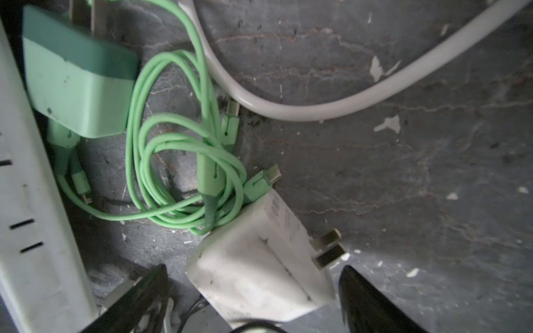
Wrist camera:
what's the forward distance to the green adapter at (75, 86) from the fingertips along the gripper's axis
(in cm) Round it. 3 cm.
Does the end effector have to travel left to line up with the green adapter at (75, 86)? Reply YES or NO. YES.
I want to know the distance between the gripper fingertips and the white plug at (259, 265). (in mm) 14 mm.
